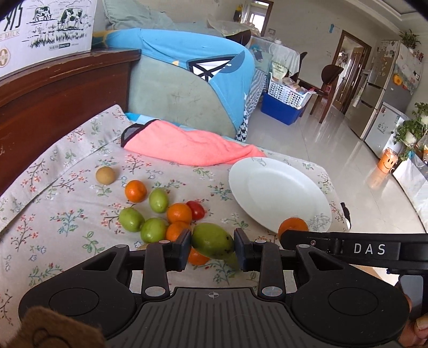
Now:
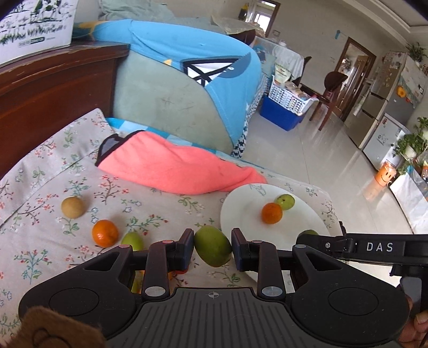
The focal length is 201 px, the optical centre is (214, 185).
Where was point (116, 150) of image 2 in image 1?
[138, 133]
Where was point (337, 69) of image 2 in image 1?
[334, 62]
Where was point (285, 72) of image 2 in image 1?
[282, 69]
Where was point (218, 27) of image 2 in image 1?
[215, 30]
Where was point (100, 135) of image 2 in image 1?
[120, 126]
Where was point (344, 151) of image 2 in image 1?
[347, 143]
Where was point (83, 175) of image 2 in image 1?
[110, 155]
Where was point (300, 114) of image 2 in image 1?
[299, 107]
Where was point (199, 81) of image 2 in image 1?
[203, 77]
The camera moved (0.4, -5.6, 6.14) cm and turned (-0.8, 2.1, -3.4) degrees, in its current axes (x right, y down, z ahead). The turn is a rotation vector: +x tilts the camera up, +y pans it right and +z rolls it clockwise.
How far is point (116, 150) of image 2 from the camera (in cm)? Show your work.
Match in image 1: (138, 133)
Lens distortion: too large to triangulate
Estimated depth ≈ 27.5 cm
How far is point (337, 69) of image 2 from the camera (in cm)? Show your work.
Match in image 1: (334, 62)
Lens distortion: too large to triangulate
Estimated depth ≈ 334.8 cm
